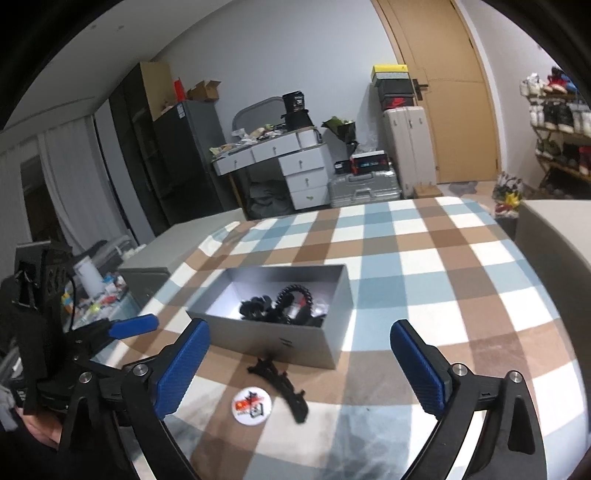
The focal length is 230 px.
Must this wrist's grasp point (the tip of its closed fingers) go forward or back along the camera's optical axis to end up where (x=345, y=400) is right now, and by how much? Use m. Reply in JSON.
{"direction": "forward", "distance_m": 0.043}

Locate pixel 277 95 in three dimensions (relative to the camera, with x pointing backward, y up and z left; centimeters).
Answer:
(-176.3, 152.0, 22.9)

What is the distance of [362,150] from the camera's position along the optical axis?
157.6cm

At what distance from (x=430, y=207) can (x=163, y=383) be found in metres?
0.552

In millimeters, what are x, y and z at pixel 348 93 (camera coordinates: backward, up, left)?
(-1619, 1440, -414)

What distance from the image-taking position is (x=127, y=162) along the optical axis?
2058 mm

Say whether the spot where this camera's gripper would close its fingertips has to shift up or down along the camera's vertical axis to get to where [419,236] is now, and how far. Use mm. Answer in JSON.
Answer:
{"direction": "up", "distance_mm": 73}

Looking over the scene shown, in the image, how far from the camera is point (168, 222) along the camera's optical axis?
2.387m

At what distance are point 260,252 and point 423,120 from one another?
1.479m

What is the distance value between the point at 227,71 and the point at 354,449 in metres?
2.707

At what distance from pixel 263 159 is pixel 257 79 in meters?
0.962

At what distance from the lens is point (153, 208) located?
7.689 ft

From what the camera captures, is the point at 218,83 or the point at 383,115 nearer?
the point at 383,115

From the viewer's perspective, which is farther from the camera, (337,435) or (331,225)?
(331,225)

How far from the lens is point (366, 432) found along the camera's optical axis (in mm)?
139

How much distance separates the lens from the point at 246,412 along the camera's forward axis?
17.6cm

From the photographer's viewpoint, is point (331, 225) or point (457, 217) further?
point (331, 225)

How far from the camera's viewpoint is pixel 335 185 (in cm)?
144.5

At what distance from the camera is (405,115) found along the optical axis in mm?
1212

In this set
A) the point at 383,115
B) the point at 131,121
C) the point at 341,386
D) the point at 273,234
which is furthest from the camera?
the point at 131,121

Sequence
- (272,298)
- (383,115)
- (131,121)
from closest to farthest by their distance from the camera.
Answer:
(272,298) → (383,115) → (131,121)

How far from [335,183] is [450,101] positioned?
1.451 m

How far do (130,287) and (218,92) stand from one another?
2.202m

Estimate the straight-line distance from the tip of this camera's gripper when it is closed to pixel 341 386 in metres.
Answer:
0.109

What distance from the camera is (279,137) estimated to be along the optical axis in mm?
1561

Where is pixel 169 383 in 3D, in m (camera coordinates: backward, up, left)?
(-0.064, -0.047, 0.049)

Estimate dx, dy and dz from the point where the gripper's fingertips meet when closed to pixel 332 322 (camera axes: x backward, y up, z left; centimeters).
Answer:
(-7.0, -2.3, -2.7)
